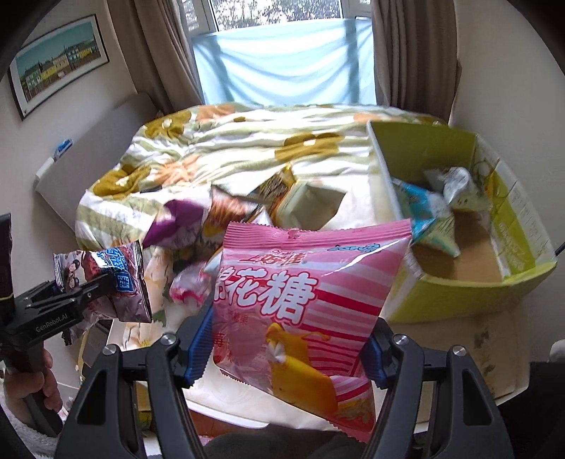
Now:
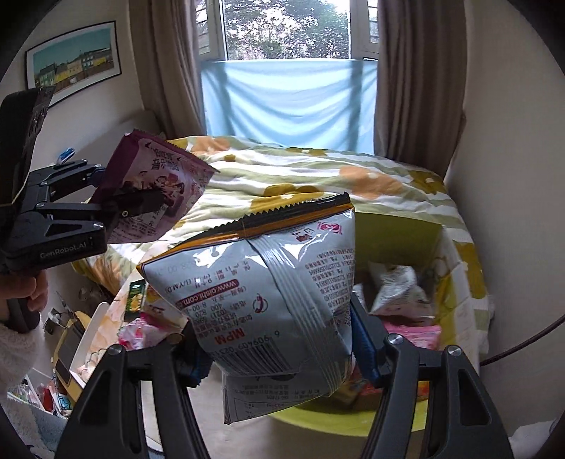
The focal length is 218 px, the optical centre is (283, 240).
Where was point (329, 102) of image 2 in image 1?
[327, 60]
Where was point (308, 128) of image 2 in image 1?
[309, 87]
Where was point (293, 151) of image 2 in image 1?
[301, 107]
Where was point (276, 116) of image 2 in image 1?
[276, 78]
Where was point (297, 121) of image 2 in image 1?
[297, 81]
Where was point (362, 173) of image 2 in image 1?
[375, 118]
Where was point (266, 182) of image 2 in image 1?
[284, 134]
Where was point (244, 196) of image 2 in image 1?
[265, 149]
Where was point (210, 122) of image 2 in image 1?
[207, 94]
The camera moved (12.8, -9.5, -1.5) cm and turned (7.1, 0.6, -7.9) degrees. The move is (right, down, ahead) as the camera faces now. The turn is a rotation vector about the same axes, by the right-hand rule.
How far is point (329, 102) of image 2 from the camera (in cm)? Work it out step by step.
Same point in image 1: (327, 60)
Lens distortion: too large to triangulate
Estimated depth ~ 121.8 cm
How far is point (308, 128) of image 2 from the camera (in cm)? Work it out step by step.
Same point in image 1: (309, 87)
Lens distortion: too large to triangulate
Estimated depth ~ 138.3 cm
